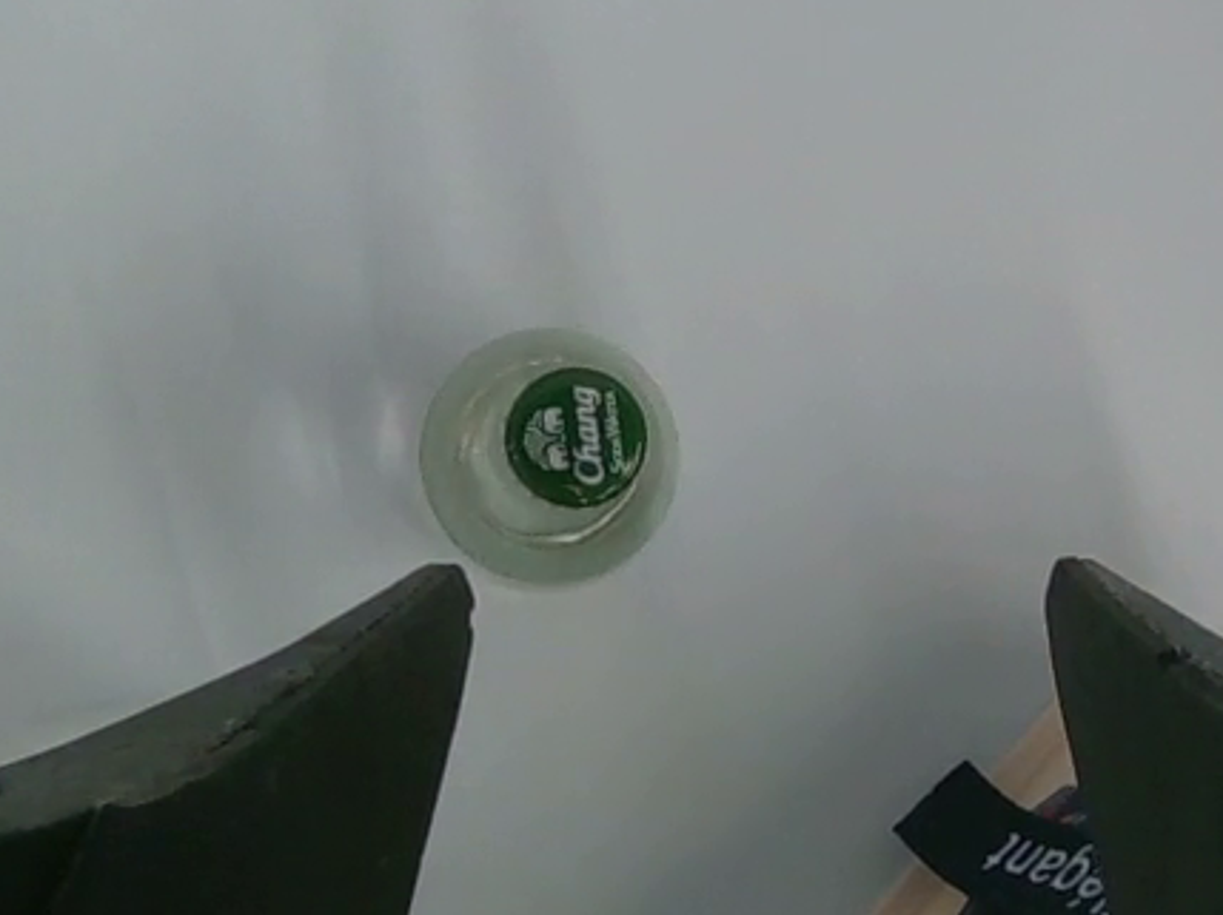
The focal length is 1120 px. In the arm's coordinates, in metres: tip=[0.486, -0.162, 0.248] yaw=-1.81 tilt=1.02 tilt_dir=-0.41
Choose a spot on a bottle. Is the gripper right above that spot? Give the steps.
Bottle: at (545, 457)
Going straight down, the gripper lands at: (578, 583)
Gap right in the picture: about -0.023 m
Gap up in the picture: about 0.024 m
Picture right, in the arm's axes = (cos(yaw), sin(yaw)) = (cos(-1.81), sin(-1.81)) = (-0.237, -0.972)
Picture up, in the arm's axes = (-sin(yaw), cos(yaw)) = (0.972, -0.237)
Move = gap right * picture right + gap up * picture up = -0.023 * (-0.237, -0.972) + 0.024 * (0.972, -0.237) = (0.029, 0.017) m
New position = tip + move = (0.486, -0.162) + (0.029, 0.017) = (0.515, -0.145) m
Length of the move = sqrt(0.029^2 + 0.017^2) = 0.034 m
Lined up (within 0.02 m)? 0.034 >= 0.02, so no
